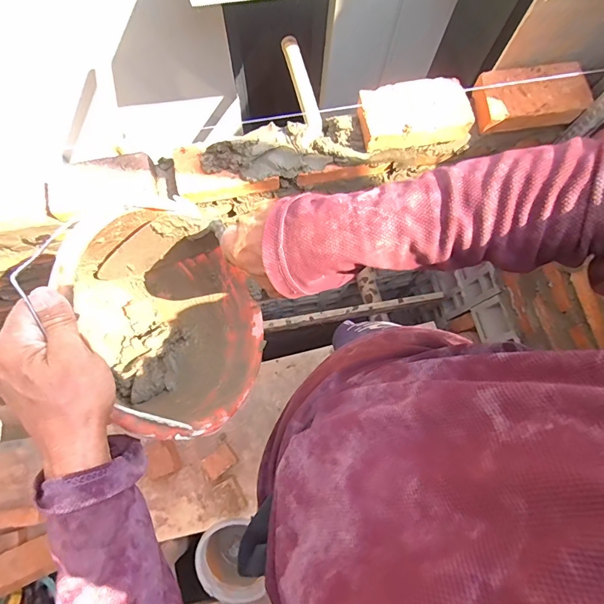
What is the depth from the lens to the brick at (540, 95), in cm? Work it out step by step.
Edges: (472, 106), (591, 92)
Actual span across the view ≈ 21.6 cm
Span in pixels = √((591 − 472)² + (106 − 92)²) = 120 px
Focal length ≈ 390 px
Depth = focal length × actual span / span in pixels = 390 × 21.6 / 120 = 70.2 cm
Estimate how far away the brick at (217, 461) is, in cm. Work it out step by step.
Edges: (205, 474), (233, 449)
Actual span across the view ≈ 11.4 cm
Span in pixels = √((233 − 205)² + (474 − 449)²) = 38 px
Depth = focal length × actual span / span in pixels = 390 × 11.4 / 38 = 117.0 cm
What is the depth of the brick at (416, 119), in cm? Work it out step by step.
Edges: (359, 123), (471, 106)
Actual span across the view ≈ 20.2 cm
Span in pixels = √((471 − 359)² + (123 − 106)²) = 113 px
Depth = focal length × actual span / span in pixels = 390 × 20.2 / 113 = 69.7 cm
